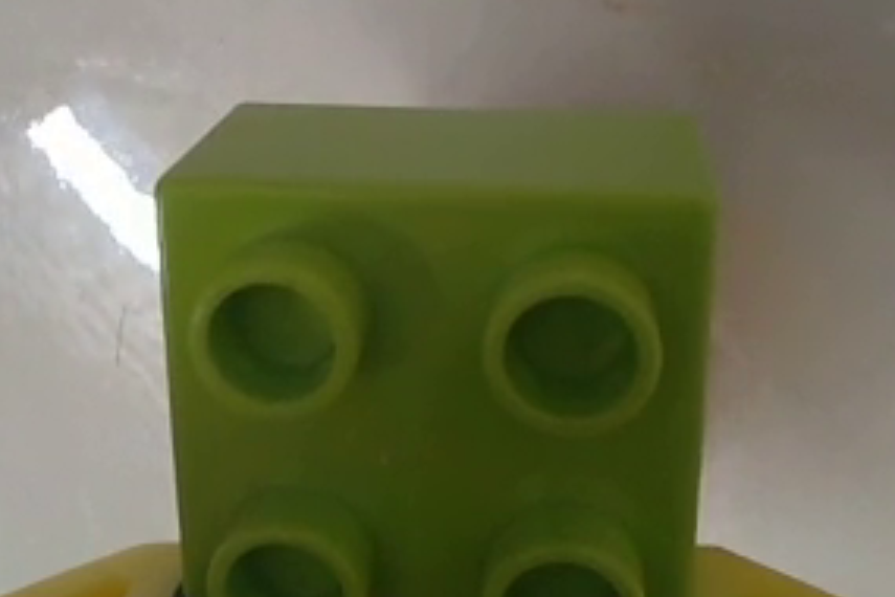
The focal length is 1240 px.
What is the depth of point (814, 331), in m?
0.13
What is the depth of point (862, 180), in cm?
12.1
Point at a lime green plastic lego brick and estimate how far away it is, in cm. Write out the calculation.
Pixel: (438, 315)
Endpoints: (183, 513), (692, 513)
Apparent span = 692 - 183 = 509 px
True span ≈ 3.1 cm
Depth = focal length * true span / apparent span = 1240 * 3.1 / 509 = 7.6 cm
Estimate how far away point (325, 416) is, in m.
0.07
